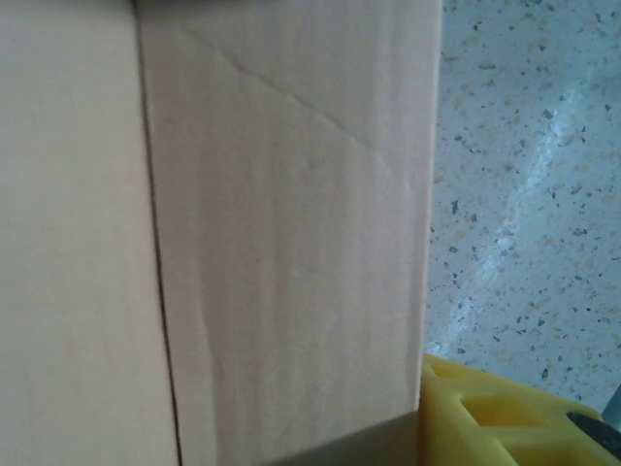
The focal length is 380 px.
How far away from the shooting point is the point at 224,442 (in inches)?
2.37

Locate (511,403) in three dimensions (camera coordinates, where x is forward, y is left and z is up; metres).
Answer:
(0.067, -0.036, -0.031)

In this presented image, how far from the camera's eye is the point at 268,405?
60 mm

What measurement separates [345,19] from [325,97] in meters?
0.01

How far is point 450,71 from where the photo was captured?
144 millimetres

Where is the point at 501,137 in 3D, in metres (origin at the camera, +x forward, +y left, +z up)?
(0.147, -0.075, 0.037)

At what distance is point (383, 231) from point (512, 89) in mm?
119

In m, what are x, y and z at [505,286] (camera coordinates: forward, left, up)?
(0.159, -0.082, -0.023)

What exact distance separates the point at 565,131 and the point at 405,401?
13.2cm

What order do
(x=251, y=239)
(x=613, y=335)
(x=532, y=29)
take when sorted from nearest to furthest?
(x=251, y=239), (x=532, y=29), (x=613, y=335)

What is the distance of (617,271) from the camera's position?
0.500ft

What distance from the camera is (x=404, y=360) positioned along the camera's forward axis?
6.4 centimetres

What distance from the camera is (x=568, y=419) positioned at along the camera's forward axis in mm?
60

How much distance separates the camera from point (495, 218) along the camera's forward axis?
0.504ft

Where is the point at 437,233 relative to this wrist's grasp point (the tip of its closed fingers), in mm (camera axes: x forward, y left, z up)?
(64, -51, 34)

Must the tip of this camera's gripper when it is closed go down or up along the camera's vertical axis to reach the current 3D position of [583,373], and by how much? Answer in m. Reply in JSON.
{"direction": "down", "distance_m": 0.027}

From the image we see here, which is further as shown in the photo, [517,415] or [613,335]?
[613,335]

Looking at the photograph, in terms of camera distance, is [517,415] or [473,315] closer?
[517,415]

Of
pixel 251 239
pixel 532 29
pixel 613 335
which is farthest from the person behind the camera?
pixel 613 335

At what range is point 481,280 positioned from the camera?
0.16 meters

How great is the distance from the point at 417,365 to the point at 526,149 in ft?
0.39

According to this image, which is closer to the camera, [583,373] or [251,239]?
[251,239]

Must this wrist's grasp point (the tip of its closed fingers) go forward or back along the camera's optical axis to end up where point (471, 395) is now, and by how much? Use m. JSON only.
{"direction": "back", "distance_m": 0.024}

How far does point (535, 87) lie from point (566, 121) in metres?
0.02

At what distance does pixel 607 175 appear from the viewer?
14.5 cm

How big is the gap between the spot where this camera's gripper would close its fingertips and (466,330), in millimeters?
98

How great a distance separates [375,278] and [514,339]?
0.444 feet
